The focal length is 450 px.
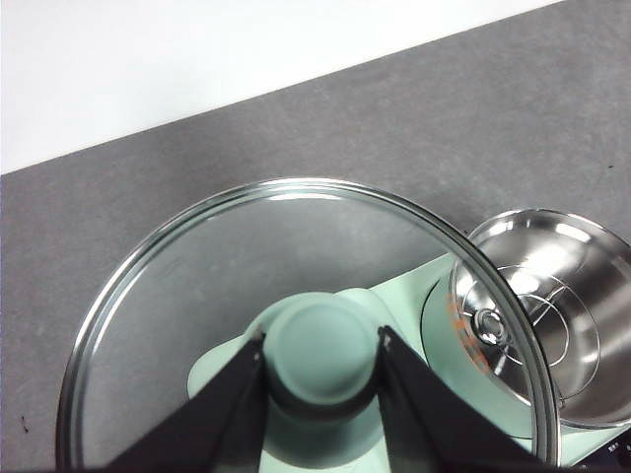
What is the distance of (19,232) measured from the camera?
1.532ft

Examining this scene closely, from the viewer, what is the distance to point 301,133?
554mm

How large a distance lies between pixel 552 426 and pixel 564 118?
554 millimetres

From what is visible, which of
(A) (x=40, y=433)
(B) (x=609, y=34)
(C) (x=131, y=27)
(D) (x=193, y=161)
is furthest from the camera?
(B) (x=609, y=34)

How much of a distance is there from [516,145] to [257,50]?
13.28 inches

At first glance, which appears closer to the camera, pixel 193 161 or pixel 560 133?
pixel 193 161

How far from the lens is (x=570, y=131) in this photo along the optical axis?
58.3 cm

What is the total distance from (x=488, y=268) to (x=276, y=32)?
437mm

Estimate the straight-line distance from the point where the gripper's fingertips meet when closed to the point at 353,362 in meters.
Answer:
0.02

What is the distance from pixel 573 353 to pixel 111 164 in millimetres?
500

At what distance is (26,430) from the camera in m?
0.38

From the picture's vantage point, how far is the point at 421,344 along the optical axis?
37.8 cm

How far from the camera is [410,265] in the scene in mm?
462

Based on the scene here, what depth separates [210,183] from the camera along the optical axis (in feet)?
1.67

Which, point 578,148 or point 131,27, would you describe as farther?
point 578,148

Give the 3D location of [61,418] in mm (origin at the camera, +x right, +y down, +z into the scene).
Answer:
(-78, 54, 134)

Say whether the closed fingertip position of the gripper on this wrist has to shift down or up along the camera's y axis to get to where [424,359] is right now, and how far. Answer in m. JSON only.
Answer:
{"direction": "down", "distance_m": 0.071}

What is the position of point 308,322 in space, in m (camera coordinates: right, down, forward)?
(-0.004, 0.021, 0.110)

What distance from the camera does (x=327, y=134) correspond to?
55.5 centimetres

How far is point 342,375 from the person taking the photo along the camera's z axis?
10.3cm

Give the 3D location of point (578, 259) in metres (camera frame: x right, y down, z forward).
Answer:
(0.204, 0.018, 0.359)

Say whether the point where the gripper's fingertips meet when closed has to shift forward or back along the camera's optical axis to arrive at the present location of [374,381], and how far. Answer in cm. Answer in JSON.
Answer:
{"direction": "back", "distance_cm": 1.8}

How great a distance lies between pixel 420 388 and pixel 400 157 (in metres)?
0.48

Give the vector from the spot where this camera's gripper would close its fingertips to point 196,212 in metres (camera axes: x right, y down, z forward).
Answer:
(-0.048, -0.039, 0.045)

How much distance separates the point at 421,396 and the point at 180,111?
0.53 metres

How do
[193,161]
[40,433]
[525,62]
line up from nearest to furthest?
[40,433], [193,161], [525,62]

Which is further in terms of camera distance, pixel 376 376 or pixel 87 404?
pixel 87 404
